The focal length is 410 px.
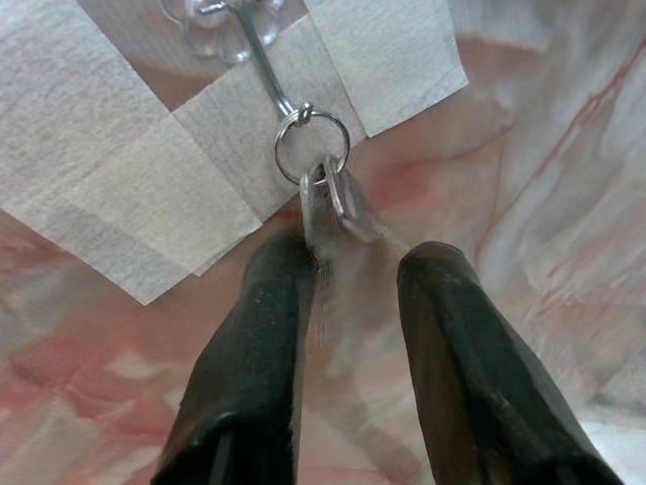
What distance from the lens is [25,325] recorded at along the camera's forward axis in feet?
0.290

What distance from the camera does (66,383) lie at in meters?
0.101

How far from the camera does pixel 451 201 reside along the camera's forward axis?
13.8cm

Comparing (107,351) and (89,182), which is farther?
(107,351)

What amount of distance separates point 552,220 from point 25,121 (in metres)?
0.197

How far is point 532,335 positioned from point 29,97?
0.289 m

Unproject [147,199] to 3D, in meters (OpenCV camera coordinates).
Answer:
(-0.037, -0.009, 0.086)

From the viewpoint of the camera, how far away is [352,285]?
0.133 meters

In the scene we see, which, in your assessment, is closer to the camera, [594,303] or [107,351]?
[107,351]

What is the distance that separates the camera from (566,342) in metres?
0.330

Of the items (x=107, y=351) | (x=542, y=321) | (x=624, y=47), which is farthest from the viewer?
(x=542, y=321)

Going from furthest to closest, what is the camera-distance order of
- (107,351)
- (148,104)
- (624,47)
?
(624,47) > (107,351) > (148,104)

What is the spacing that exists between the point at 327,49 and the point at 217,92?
2.6 centimetres

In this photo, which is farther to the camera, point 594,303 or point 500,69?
point 594,303

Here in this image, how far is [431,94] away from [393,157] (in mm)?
19

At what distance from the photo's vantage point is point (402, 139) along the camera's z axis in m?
0.111

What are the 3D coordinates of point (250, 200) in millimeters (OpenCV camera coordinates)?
(-18, -10, 98)

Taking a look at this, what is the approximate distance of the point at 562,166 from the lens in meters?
0.165

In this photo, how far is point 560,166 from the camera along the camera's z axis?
164mm

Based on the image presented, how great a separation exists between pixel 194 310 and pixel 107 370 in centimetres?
2.7

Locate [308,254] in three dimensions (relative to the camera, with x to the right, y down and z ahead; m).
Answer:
(-0.005, 0.003, 0.111)

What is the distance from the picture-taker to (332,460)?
0.210 meters
